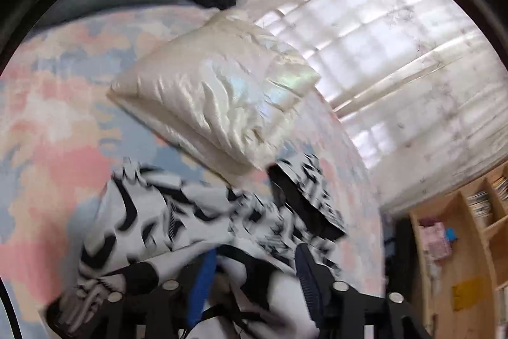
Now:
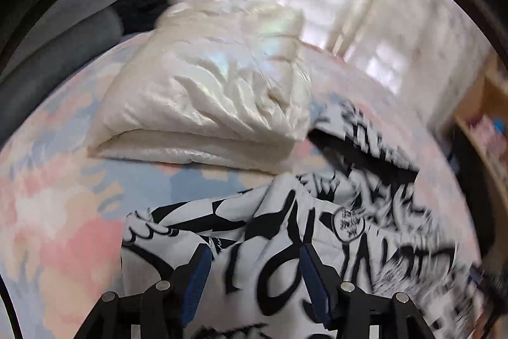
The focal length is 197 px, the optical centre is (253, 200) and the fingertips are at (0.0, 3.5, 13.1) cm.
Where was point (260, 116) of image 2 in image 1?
[241, 141]
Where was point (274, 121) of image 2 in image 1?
[248, 149]
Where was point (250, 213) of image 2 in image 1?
[202, 199]
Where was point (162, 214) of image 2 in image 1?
[145, 171]
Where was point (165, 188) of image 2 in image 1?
[151, 153]
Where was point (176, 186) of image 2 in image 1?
[159, 155]
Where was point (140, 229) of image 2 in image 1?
[130, 174]
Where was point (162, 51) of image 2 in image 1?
[205, 55]
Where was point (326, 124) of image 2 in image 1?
[286, 165]
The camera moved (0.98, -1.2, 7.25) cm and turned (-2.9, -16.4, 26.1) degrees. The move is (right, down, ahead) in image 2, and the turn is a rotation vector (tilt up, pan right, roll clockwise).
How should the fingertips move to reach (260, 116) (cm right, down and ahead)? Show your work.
Same point in image 1: (241, 141)
Lens distortion: too large to triangulate
Depth: about 17.2 cm
Right of the camera: about 0.7 cm
Down from the camera: about -7.8 cm
Offset = (right, down, depth) - fingertips = (0.7, -7.8, 17.2) - (0.0, 3.5, 13.1) = (0.7, -11.3, 4.1) cm
If I closed now, would that point be between the fingertips? no
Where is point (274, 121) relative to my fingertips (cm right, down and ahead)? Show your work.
Same point in image 1: (248, 149)
Lens distortion: too large to triangulate
Depth: about 17.8 cm
Right of the camera: about 2.1 cm
Down from the camera: about -7.6 cm
Offset = (right, down, depth) - fingertips = (2.1, -7.6, 17.8) - (0.0, 3.5, 13.1) = (2.1, -11.1, 4.7) cm
If I closed now, would that point be between the fingertips? no
